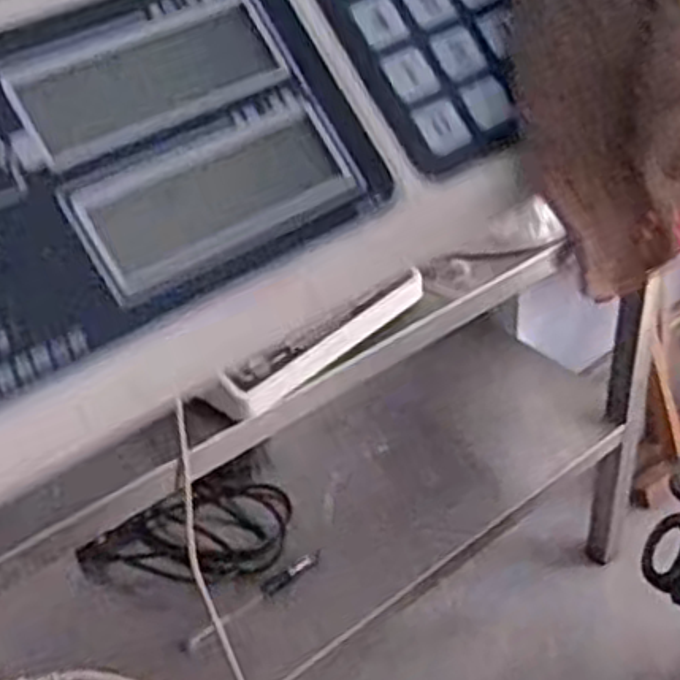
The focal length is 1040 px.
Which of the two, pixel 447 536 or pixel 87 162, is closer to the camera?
pixel 87 162

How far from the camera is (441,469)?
112.0 centimetres

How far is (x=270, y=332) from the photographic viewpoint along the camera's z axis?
26.6 cm

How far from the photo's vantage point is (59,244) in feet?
0.810

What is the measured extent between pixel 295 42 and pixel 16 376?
4.51 inches

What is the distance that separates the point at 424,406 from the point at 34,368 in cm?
94.4

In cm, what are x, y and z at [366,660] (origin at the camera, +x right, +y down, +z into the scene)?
(3.1, 33.8, 111.3)

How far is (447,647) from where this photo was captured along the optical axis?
1.168 metres

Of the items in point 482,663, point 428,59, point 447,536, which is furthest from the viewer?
point 482,663

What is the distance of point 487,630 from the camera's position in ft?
3.923

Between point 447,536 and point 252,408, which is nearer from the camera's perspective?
point 252,408

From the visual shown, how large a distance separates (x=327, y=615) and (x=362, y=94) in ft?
2.542

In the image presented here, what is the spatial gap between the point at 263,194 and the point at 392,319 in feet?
1.731

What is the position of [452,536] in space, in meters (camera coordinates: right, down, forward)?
(0.117, 0.200, 1.063)

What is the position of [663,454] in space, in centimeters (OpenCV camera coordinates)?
(43.5, 15.3, 136.7)

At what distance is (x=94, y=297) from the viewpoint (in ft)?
0.808

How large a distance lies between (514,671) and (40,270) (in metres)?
1.053

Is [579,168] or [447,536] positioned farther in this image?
[447,536]

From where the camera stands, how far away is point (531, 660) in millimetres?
1195

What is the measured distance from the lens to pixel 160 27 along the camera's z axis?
27.0 centimetres

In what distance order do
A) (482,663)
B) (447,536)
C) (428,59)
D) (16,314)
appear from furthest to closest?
(482,663) > (447,536) > (428,59) > (16,314)

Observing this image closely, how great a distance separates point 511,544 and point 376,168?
1030 millimetres

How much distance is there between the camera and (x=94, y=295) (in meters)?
0.246
